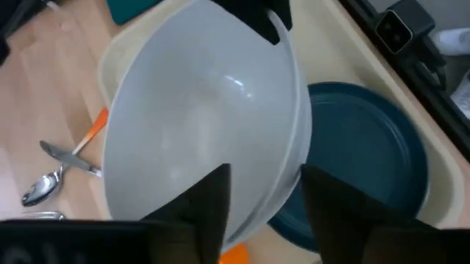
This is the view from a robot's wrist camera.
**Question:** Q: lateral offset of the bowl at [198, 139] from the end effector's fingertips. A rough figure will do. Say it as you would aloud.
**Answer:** left four centimetres

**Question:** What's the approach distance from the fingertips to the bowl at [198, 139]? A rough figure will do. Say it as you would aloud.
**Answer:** nine centimetres

